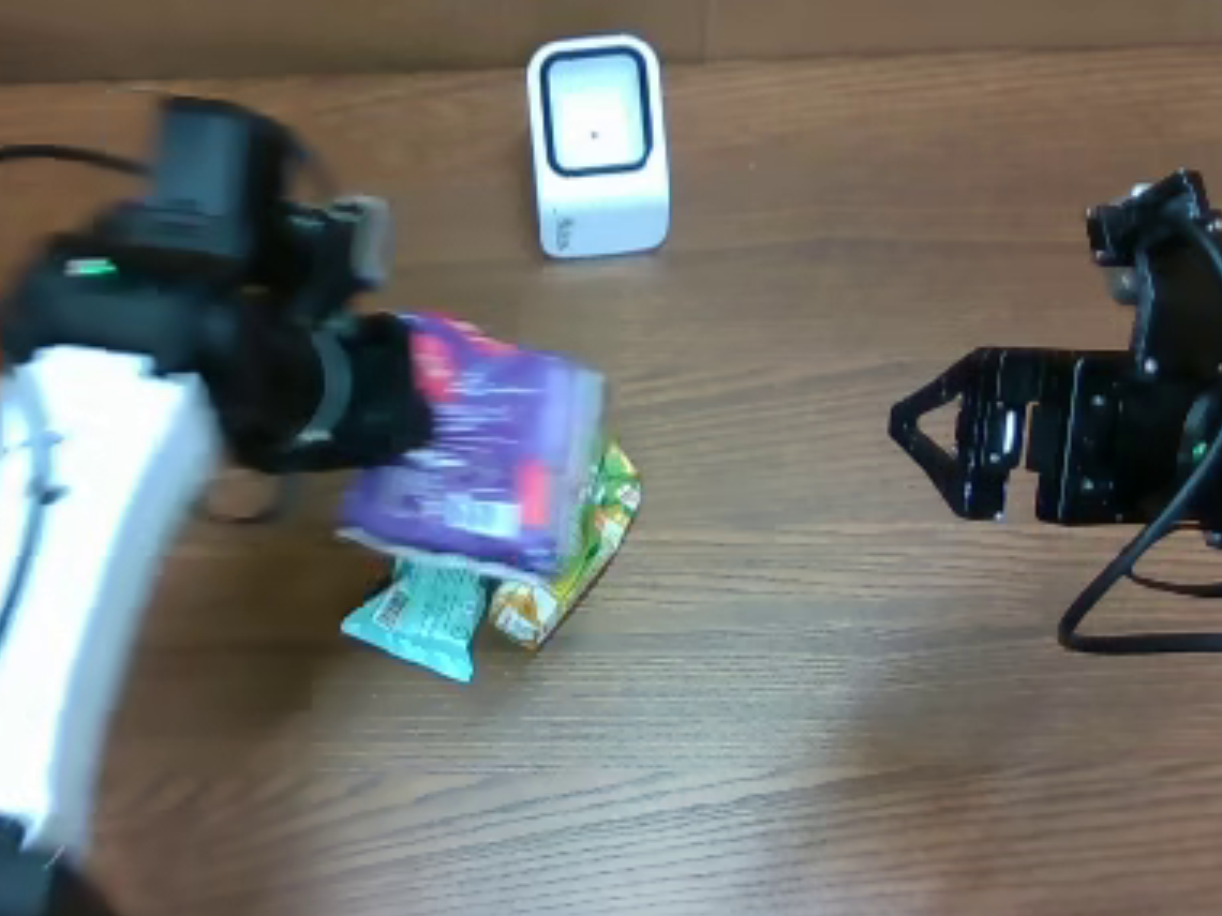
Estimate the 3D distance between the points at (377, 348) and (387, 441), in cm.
4.4
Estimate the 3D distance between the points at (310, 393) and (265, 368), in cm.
3.6
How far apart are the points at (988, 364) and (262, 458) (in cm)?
33.2
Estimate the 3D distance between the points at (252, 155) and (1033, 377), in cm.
32.2
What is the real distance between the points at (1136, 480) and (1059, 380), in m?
0.048
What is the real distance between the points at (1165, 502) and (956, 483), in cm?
7.6
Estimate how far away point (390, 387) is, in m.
0.670
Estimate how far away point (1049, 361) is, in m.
0.558
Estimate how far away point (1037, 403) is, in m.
0.565
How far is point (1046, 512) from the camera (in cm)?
56.2
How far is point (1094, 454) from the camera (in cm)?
56.1
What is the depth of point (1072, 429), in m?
0.553
